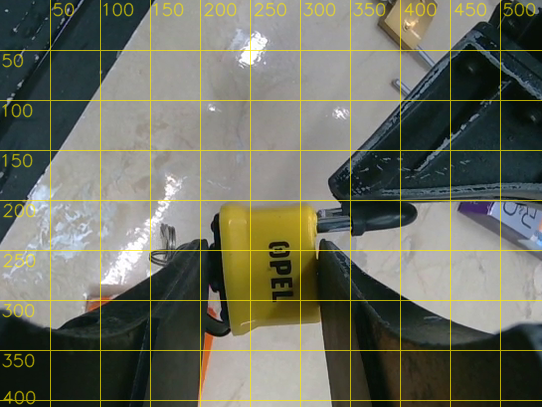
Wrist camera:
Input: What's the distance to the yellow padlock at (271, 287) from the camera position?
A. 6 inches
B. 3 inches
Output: A
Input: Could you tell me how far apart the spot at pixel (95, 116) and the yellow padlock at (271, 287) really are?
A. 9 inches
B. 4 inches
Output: A
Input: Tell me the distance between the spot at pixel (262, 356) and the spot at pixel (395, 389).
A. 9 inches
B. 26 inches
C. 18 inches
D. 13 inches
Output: D
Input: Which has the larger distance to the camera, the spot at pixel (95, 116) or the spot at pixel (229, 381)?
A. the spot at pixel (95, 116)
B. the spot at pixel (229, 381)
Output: B
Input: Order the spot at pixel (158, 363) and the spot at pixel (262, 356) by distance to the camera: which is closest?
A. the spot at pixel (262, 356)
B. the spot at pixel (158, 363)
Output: B
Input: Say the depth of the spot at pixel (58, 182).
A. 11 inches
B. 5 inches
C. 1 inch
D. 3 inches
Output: A
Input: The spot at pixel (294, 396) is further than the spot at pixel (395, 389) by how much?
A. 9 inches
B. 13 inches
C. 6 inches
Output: B
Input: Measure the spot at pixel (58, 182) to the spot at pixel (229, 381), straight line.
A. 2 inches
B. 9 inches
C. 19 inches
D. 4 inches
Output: B
